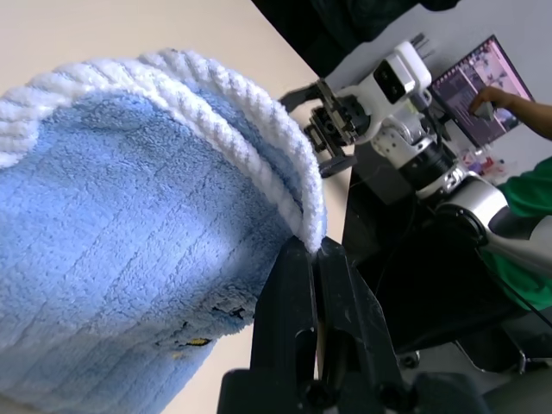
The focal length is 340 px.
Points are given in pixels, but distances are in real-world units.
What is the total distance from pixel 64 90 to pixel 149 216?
48 millimetres

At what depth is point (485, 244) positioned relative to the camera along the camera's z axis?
1.330ft

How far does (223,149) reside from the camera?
0.402 feet

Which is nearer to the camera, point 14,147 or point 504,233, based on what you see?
point 14,147

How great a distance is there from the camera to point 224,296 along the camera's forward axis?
0.415 ft

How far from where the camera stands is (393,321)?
3.073 ft

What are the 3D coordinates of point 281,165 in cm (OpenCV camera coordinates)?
(0.2, -1.6, 12.4)

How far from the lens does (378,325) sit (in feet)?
0.262

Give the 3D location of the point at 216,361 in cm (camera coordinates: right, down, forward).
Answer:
(-4.0, 10.4, 23.1)

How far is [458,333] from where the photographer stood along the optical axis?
0.860 metres

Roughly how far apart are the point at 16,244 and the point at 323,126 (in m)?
0.320

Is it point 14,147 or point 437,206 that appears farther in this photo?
point 437,206

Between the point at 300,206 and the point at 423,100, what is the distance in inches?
11.03

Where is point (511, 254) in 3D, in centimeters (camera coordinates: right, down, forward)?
(27.0, 5.1, 38.5)

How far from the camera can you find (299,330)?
0.251 feet

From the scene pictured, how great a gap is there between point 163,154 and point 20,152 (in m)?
0.043

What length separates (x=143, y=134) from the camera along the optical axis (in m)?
0.116

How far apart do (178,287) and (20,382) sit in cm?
6.4

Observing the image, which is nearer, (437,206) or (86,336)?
(86,336)

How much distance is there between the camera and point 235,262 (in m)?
0.127

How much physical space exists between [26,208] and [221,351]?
0.550 feet
